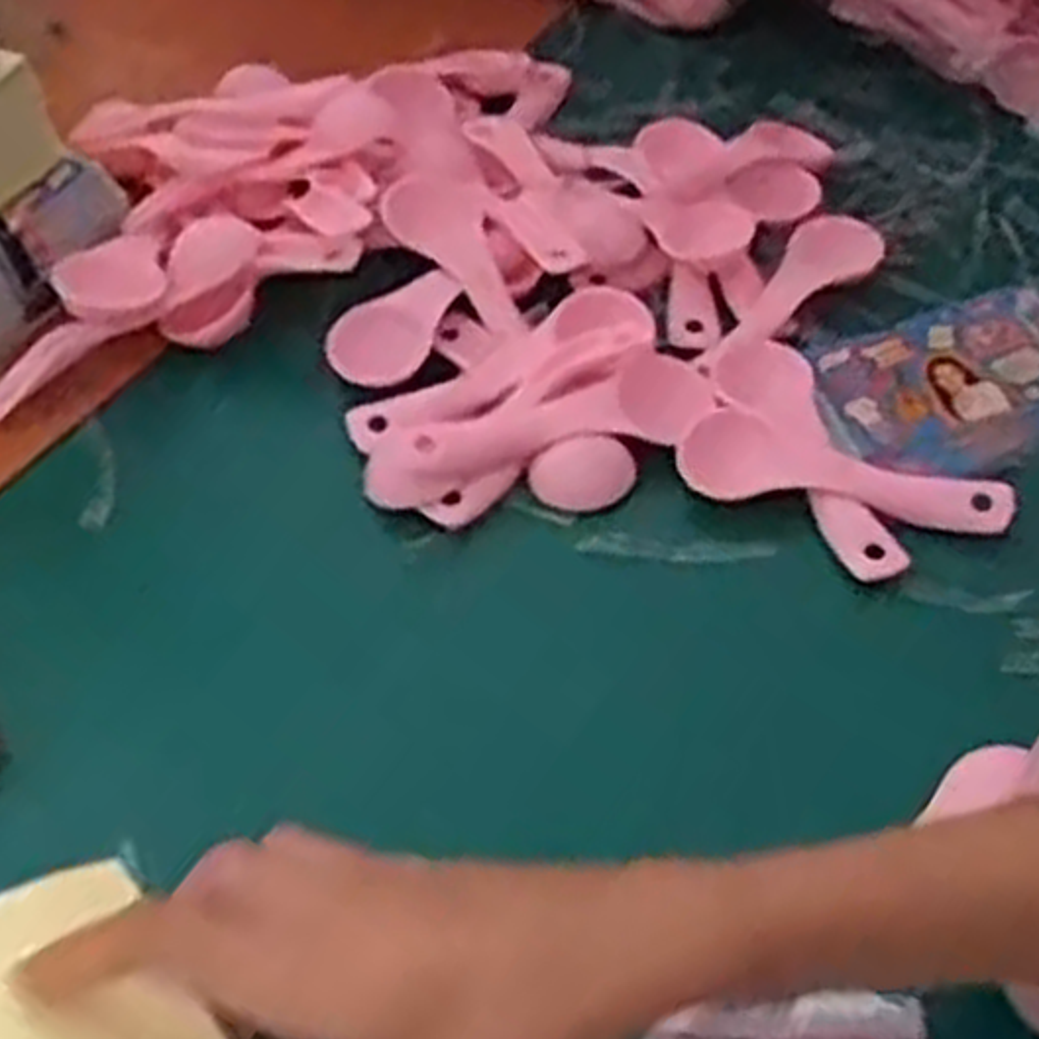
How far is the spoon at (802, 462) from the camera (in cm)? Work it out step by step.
Edge pixels: (677, 443), (1016, 511)
True size parallel to the image plane ≈ 11.9 cm
Size in pixels = √((1016 - 677)² + (511 - 443)²) = 346 px
Focal length ≈ 1550 px
Depth = focal length · true size / size in pixels = 1550 · 11.9 / 346 = 53.3 cm
